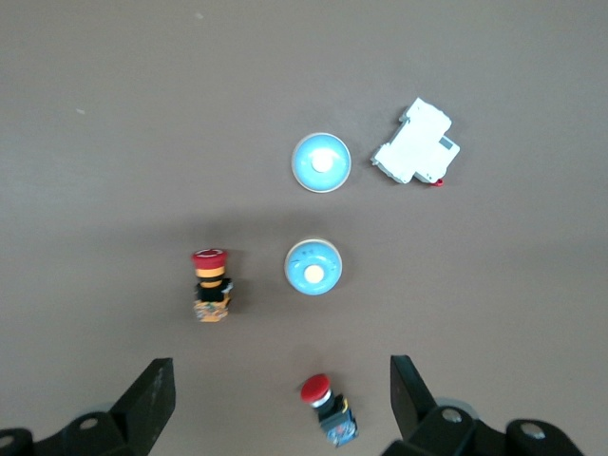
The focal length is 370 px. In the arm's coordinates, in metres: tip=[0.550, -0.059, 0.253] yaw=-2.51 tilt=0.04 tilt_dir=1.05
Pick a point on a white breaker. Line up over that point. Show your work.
White breaker: at (419, 151)
Spot straight below the gripper: (302, 256)
Error right in the image ~ 0.120 m
Error up in the image ~ 0.108 m
Image right, in the arm's axes = (cos(yaw), sin(yaw)) = (cos(-2.51), sin(-2.51)) = (-0.807, -0.590)
Image up, in the arm's axes = (-sin(yaw), cos(yaw)) = (0.590, -0.807)
Move = error right * image right + error up * image up = 0.120 * (-0.807, -0.590) + 0.108 * (0.590, -0.807) = (-0.033, -0.158) m
Goal = tip + move = (0.550, -0.059) + (-0.033, -0.158) = (0.517, -0.217) m
Length of the move = sqrt((-0.033)**2 + (-0.158)**2) = 0.161 m
Lined up before the move (within 0.02 m)? 0.161 >= 0.02, so no
